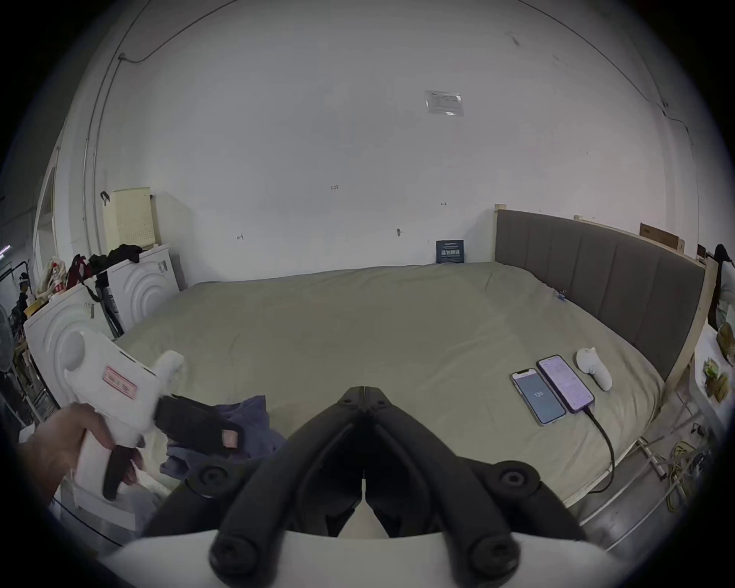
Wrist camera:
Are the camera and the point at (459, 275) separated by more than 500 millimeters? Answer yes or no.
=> yes
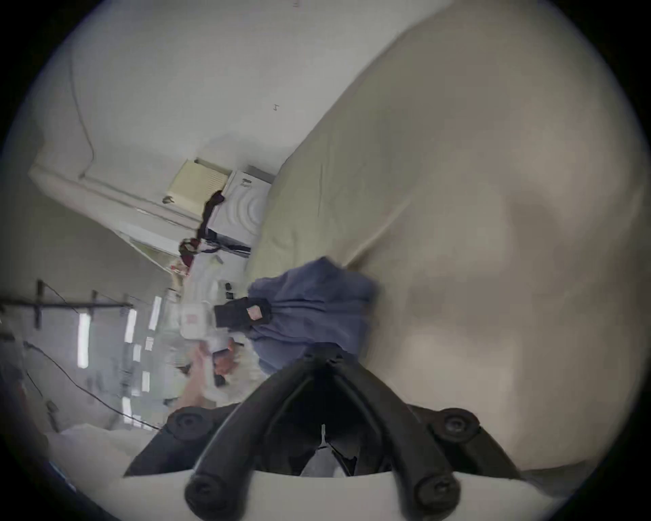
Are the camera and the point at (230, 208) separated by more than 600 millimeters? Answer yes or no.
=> yes
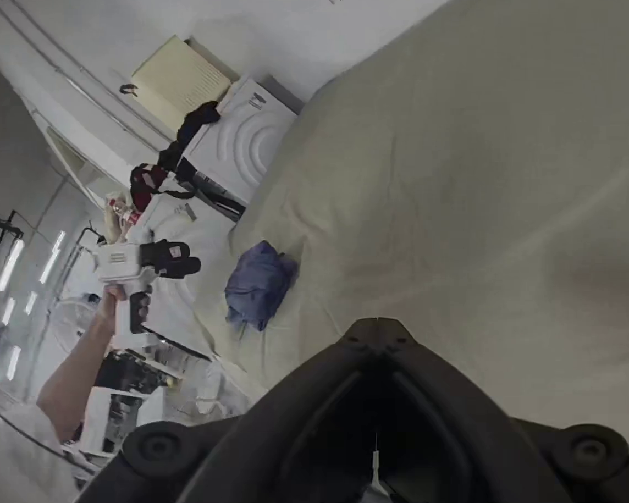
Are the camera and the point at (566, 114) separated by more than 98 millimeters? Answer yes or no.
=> yes
